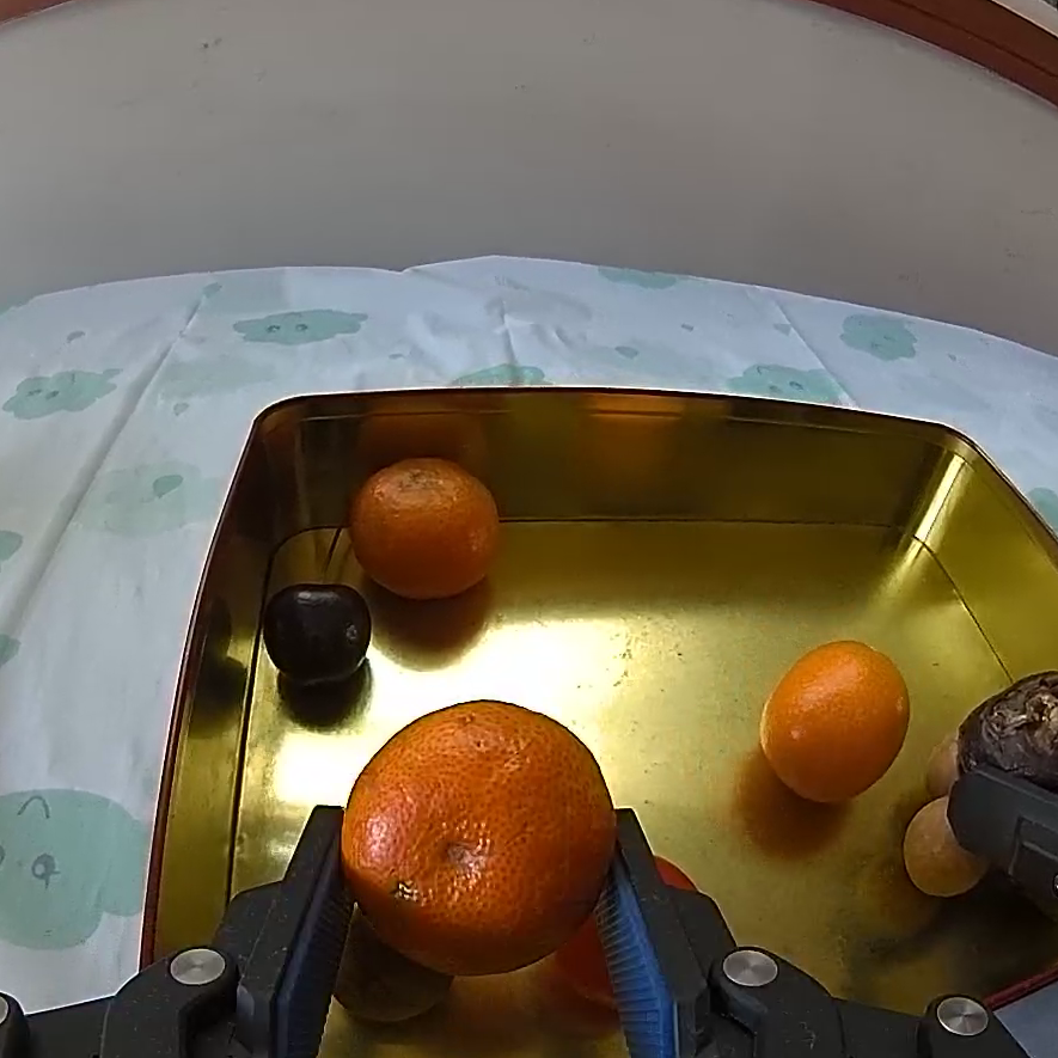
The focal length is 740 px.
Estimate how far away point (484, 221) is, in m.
0.491
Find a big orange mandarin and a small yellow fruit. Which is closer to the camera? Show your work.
Big orange mandarin: at (478, 835), depth ~ 9.6 cm
Small yellow fruit: at (939, 850), depth ~ 13.8 cm
Comparison: 9.6 < 13.8
Answer: big orange mandarin
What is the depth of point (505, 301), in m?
0.362
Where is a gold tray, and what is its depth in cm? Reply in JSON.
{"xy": [705, 450], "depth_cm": 22.3}
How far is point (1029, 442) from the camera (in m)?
0.318
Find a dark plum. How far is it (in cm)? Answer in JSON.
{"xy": [317, 633], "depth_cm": 17.6}
